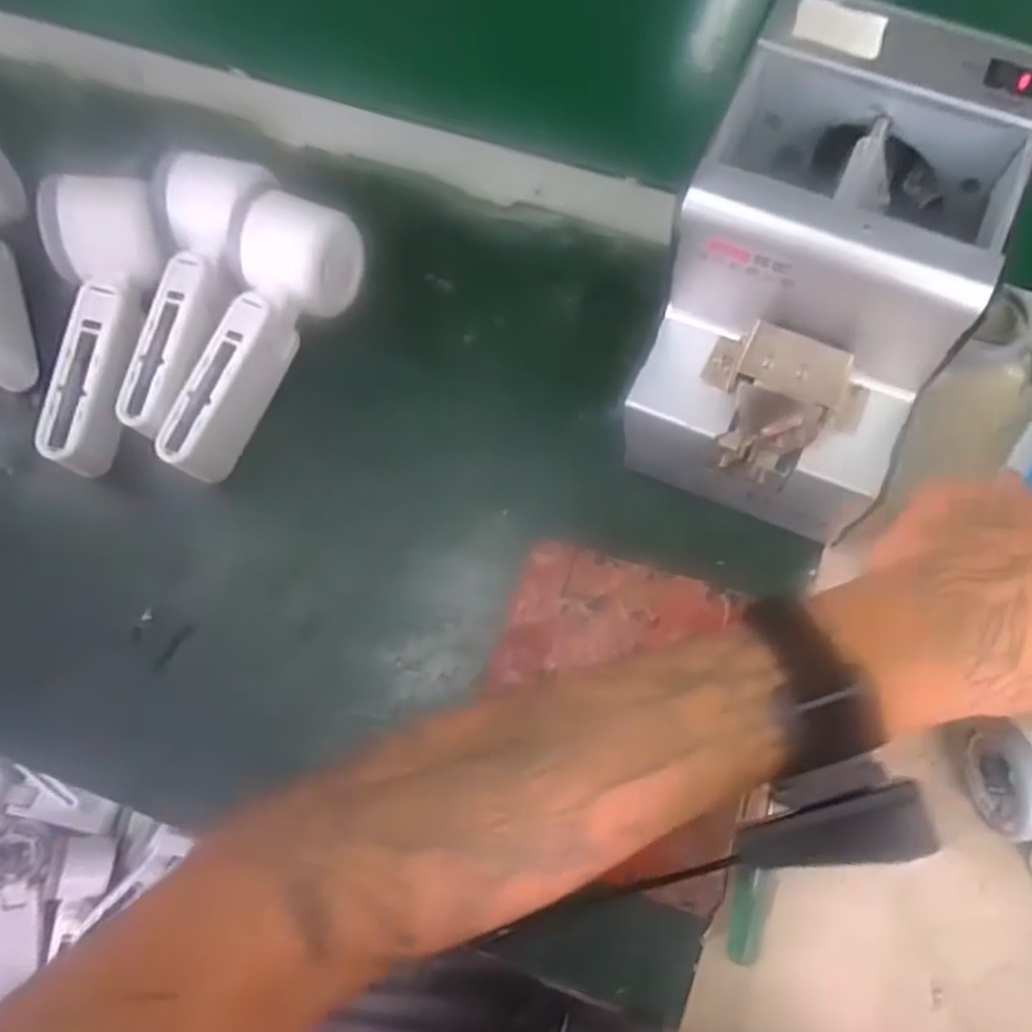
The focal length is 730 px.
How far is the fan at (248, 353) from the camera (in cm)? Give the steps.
Edge pixels: (320, 204), (210, 484)
Physical span ≈ 16.6 cm
Span in the image = √((320 - 210)² + (484 - 204)²) = 301 px
Depth = focal length × physical span / span in the image = 730 × 16.6 / 301 = 40.3 cm
